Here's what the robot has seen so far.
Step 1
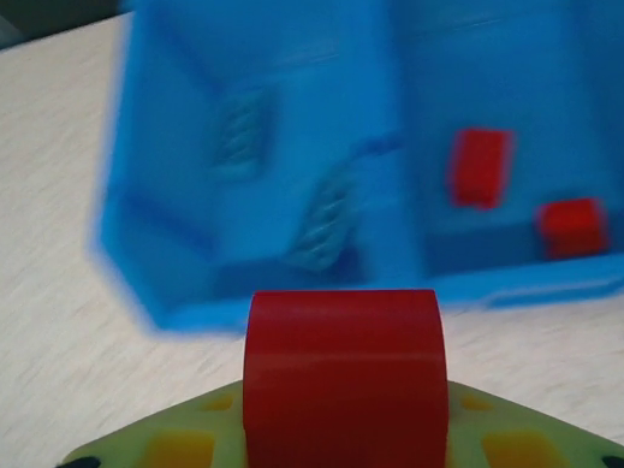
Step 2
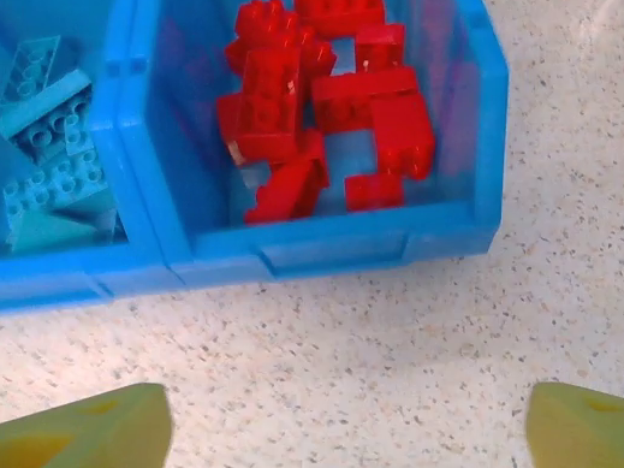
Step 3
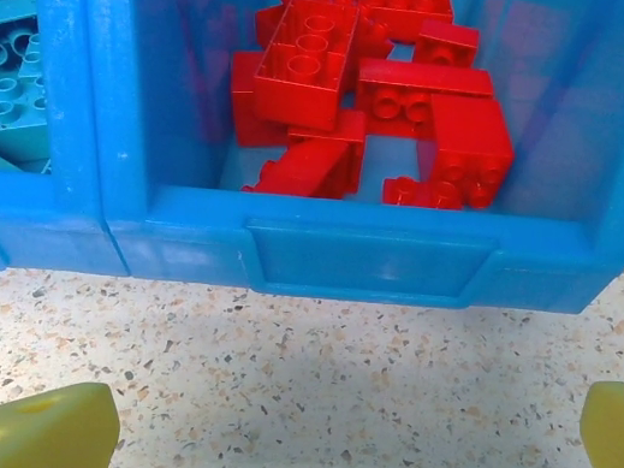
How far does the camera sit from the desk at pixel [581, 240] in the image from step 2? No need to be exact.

It's about 10 inches away.

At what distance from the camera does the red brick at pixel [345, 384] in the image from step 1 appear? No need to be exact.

Roughly 3 inches from the viewpoint.

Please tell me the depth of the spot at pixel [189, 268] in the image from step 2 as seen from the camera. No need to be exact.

It's roughly 9 inches from the lens.

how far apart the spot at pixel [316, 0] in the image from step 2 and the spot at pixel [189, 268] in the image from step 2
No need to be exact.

Roughly 9 inches.

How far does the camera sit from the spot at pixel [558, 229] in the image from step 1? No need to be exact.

The spot at pixel [558, 229] in the image from step 1 sits about 11 inches away.

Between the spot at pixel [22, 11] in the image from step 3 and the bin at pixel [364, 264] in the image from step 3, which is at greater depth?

The spot at pixel [22, 11] in the image from step 3.

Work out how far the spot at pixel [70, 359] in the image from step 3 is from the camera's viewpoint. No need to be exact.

It's 7 inches away.

